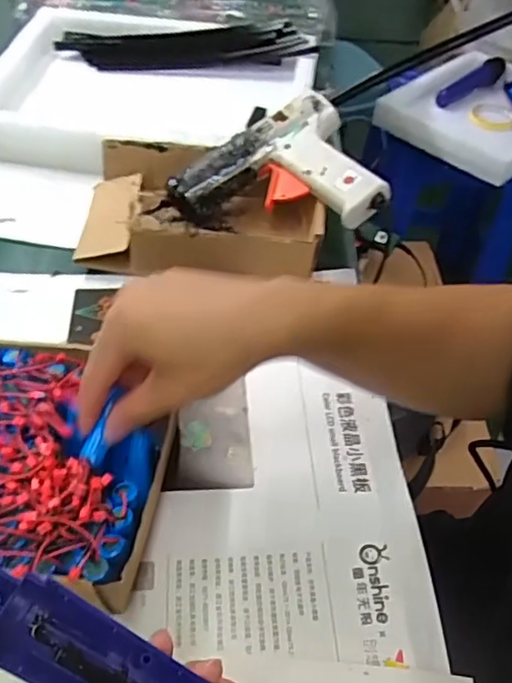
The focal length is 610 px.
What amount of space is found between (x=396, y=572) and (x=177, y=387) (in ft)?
0.600

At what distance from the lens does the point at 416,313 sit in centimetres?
35.3

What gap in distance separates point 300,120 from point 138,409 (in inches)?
14.29

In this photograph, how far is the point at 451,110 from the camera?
116.9cm

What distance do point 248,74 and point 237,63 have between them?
1.8 cm

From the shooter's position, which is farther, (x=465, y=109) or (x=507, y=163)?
(x=465, y=109)

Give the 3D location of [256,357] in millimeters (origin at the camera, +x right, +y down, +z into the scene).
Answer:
(1, 12, 335)

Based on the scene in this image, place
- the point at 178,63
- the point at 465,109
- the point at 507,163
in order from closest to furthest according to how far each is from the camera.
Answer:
the point at 178,63
the point at 507,163
the point at 465,109

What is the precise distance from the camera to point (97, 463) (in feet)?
1.162

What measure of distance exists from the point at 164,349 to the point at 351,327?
0.339 feet

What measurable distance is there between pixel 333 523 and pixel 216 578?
0.286ft

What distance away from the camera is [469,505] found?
2.741 feet

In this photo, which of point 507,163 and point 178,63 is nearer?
point 178,63

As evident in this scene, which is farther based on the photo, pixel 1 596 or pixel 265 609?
pixel 265 609

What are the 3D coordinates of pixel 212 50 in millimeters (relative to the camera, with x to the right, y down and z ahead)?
(-50, -329, 788)

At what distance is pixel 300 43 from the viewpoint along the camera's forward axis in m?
0.779

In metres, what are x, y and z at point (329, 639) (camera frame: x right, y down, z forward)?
(0.045, 0.181, 0.339)

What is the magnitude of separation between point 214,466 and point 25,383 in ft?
0.456

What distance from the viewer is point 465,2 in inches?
76.01

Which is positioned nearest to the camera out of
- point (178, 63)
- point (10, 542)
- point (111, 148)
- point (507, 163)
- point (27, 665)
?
point (27, 665)

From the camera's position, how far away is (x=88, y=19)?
817 millimetres

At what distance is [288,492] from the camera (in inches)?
16.28

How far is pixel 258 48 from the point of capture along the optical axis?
2.576 feet
